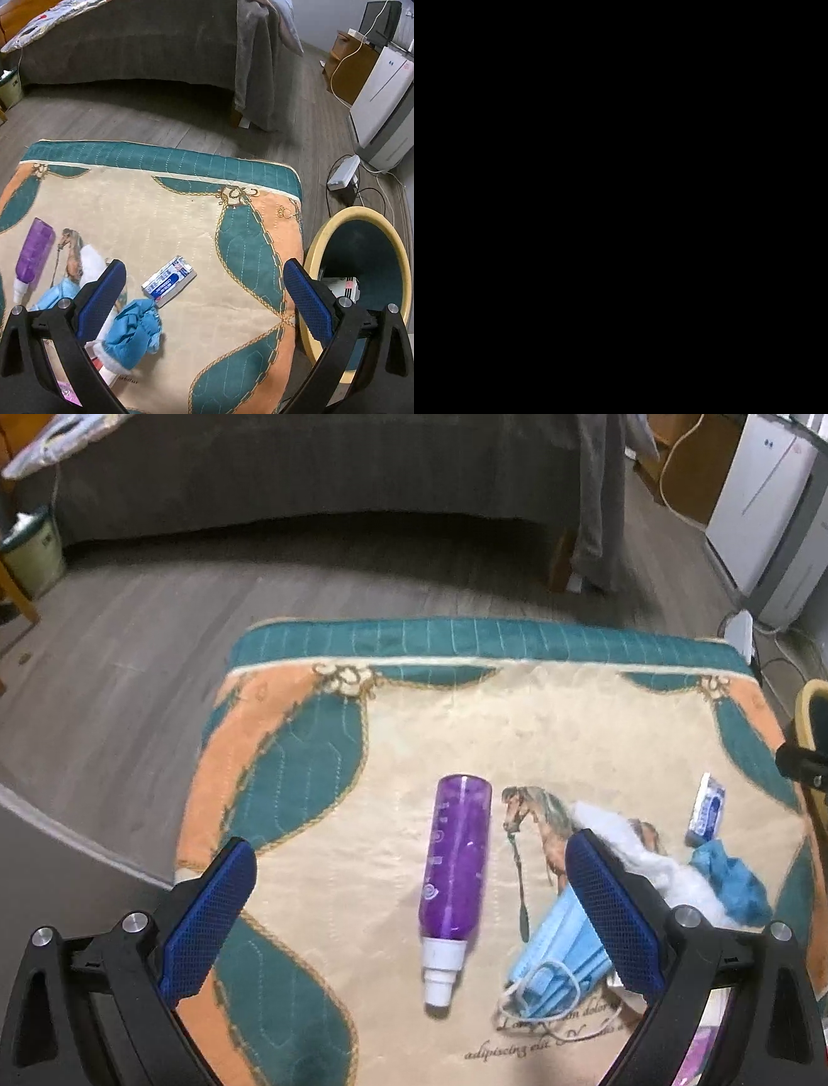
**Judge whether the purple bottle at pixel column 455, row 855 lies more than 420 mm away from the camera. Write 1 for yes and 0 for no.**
0

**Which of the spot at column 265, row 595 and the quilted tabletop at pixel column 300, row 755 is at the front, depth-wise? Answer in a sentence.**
For the spot at column 265, row 595 versus the quilted tabletop at pixel column 300, row 755, closer to the camera is the quilted tabletop at pixel column 300, row 755.

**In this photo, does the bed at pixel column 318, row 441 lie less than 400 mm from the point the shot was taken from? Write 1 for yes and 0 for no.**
0

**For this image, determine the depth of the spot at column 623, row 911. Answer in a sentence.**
From the lens, the spot at column 623, row 911 is about 73 mm away.

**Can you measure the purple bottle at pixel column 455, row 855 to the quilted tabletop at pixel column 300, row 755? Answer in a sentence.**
The straight-line distance between the purple bottle at pixel column 455, row 855 and the quilted tabletop at pixel column 300, row 755 is 121 mm.

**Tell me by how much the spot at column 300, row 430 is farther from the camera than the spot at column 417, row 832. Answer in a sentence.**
Along the optical axis, the spot at column 300, row 430 lies beyond the spot at column 417, row 832 by 285 mm.

